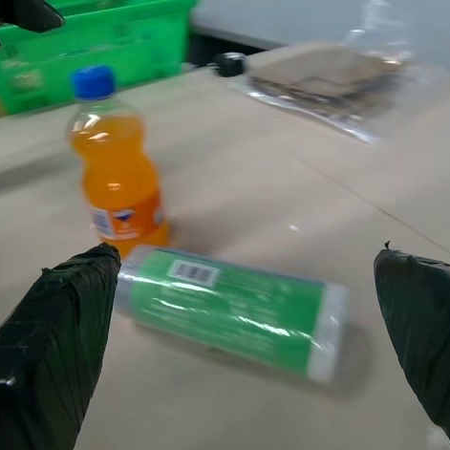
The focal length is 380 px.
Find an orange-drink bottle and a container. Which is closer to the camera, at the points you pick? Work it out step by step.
Orange-drink bottle: pixel (107, 129), depth ≈ 25.4 cm
Container: pixel (283, 322), depth ≈ 20.9 cm
Compare the depths: 20.9 < 25.4
Answer: container
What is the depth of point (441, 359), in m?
0.072
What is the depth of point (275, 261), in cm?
30.1
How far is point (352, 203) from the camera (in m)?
0.349
